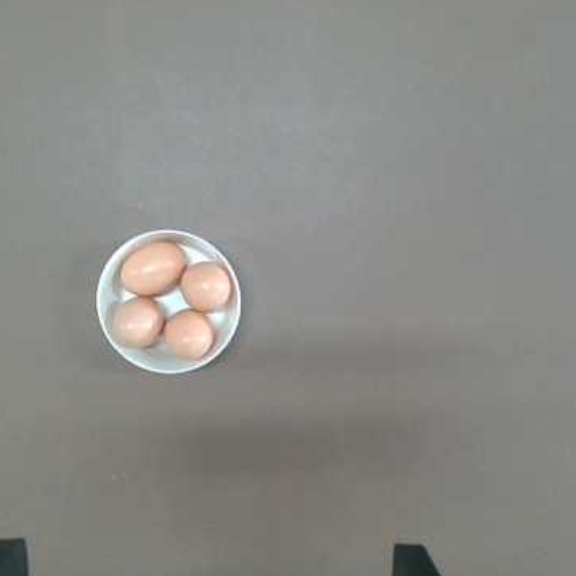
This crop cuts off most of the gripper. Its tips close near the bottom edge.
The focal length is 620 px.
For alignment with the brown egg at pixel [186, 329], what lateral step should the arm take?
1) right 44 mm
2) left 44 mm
2
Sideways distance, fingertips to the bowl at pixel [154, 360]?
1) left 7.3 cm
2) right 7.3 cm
1
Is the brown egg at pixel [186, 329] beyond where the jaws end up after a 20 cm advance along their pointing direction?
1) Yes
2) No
1
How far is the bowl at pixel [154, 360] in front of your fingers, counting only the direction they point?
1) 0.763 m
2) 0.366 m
2
